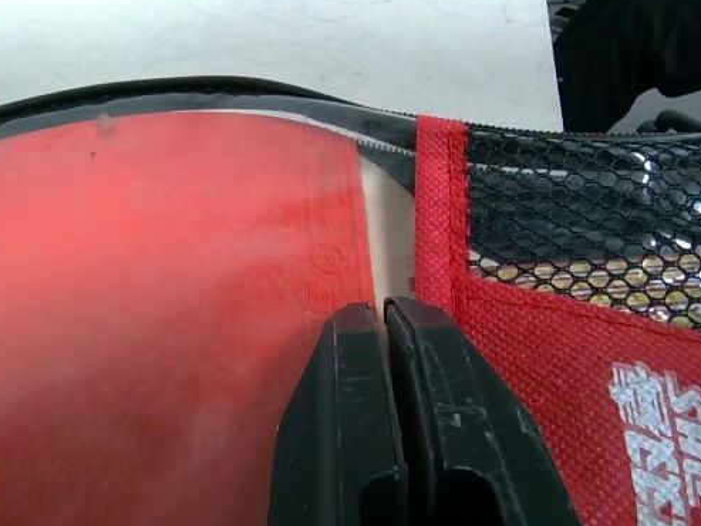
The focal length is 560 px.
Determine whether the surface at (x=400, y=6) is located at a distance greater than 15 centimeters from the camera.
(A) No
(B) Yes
B
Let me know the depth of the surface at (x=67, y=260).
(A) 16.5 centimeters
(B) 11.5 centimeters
B
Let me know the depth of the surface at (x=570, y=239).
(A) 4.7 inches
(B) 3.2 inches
A
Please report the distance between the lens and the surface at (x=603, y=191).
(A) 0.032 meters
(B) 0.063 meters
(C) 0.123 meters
C
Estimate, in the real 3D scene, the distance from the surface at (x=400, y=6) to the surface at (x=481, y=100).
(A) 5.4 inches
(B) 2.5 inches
B
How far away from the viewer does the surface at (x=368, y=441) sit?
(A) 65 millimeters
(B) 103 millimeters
A
